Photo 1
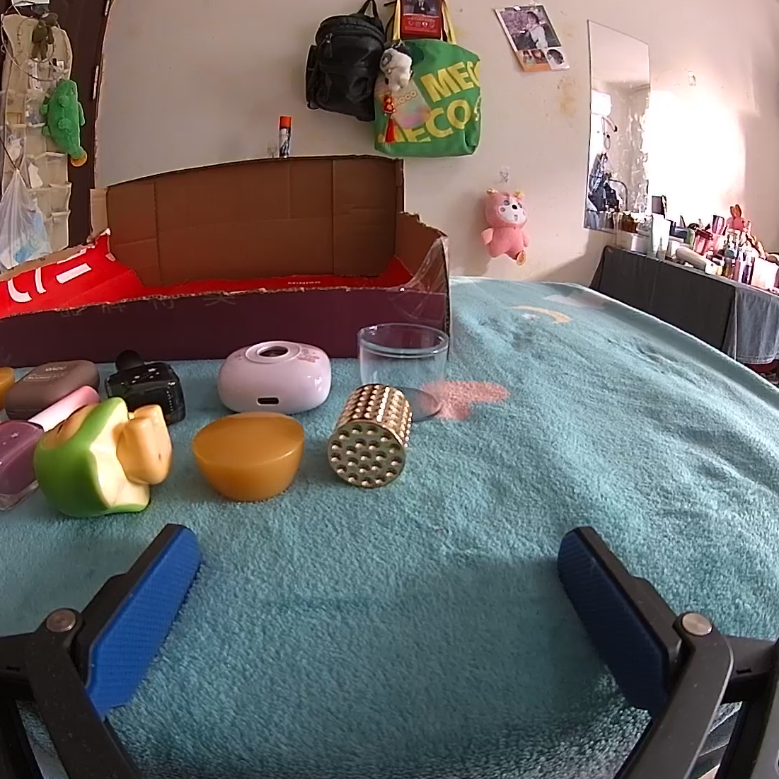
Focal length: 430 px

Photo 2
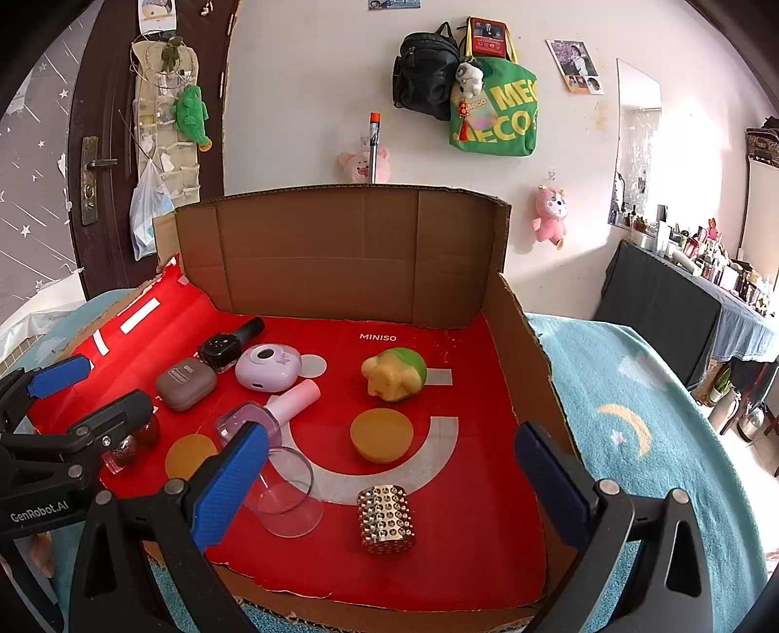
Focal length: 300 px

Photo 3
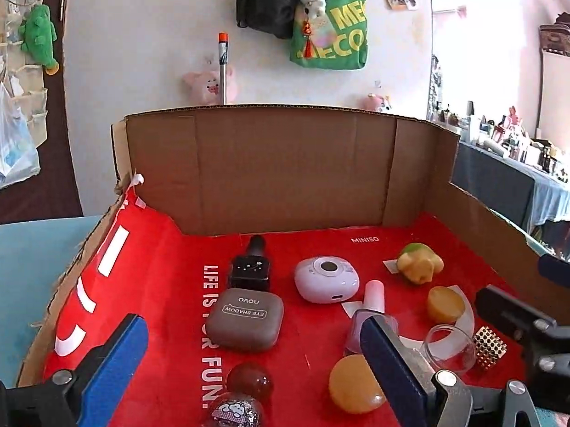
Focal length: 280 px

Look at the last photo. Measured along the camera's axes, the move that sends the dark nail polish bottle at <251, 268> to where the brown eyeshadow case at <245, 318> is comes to 0.3 centimetres to the left, 2.8 centimetres down and 4.6 centimetres back.
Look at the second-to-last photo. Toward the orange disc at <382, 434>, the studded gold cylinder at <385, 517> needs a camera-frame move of 0.2 centimetres to the left, 2.5 centimetres up and 5.1 centimetres forward.
